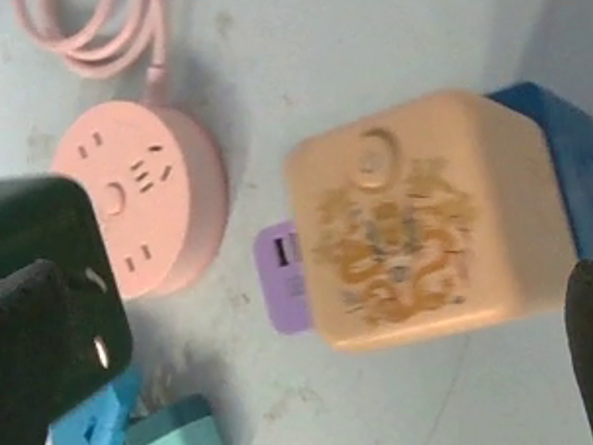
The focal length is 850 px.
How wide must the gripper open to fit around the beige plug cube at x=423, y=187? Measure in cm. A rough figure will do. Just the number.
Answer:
7
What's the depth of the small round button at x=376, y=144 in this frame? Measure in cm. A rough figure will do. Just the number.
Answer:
21
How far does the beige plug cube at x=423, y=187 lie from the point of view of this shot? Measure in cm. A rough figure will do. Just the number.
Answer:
20
